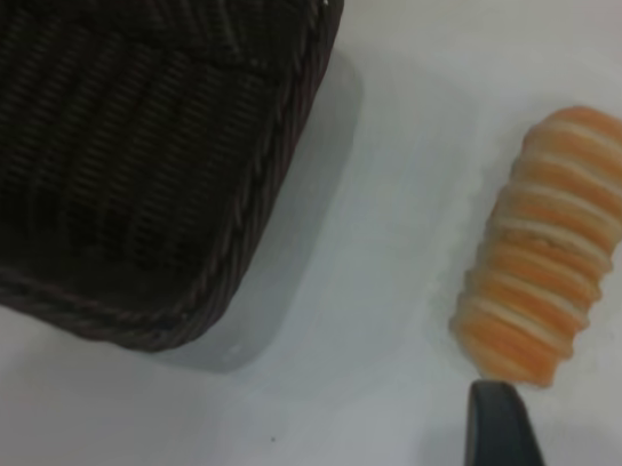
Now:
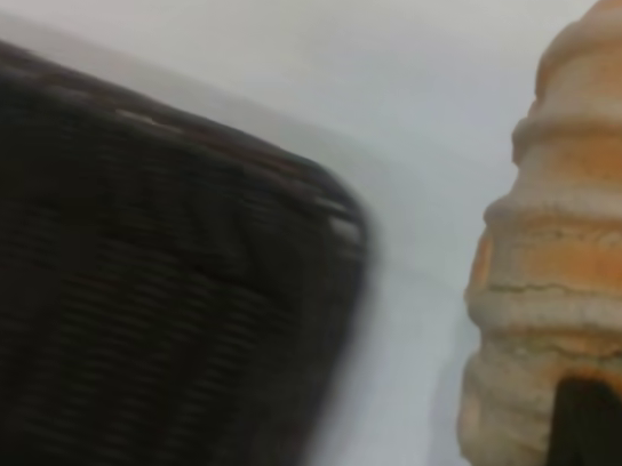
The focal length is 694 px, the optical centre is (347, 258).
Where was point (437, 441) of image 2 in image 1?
[413, 183]
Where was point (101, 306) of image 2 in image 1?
[126, 104]
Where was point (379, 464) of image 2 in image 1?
[366, 205]
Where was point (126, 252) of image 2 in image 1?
[140, 58]
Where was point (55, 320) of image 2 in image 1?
[90, 118]
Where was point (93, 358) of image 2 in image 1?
[125, 144]
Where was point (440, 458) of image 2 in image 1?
[416, 195]
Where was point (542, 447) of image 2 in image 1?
moved
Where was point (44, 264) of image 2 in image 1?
[74, 74]
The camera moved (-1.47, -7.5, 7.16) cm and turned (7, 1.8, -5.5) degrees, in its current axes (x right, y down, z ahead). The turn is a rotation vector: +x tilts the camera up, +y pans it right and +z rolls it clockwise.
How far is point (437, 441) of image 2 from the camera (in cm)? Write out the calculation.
Same point in image 1: (413, 183)
Lens distortion: small
Without the rotation = (413, 183) rotated by (-7, -1.8, 5.5) degrees = (394, 274)
Disparity in y = 274 − 441 = -167 px
Pixels from centre = 274 − 258 = 16 px
Depth = (focal length × move down − pixels from centre × move ahead) / disparity = (694 × (-7.5) − 16 × 7.16) / (-167) = (-5205 − 114.56) / (-167) = -5319.56 / (-167) = 31.9 cm
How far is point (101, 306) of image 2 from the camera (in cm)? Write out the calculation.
Same point in image 1: (126, 104)
Lens distortion: small
Without the rotation = (126, 104) rotated by (-7, -1.8, 5.5) degrees = (118, 169)
Disparity in y = 169 − 306 = -137 px
Pixels from centre = 169 − 258 = -89 px
Depth = (focal length × move down − pixels from centre × move ahead) / disparity = (694 × (-7.5) − (-89) × 7.16) / (-137) = (-5205 − (-637.24)) / (-137) = -4567.76 / (-137) = 33.3 cm
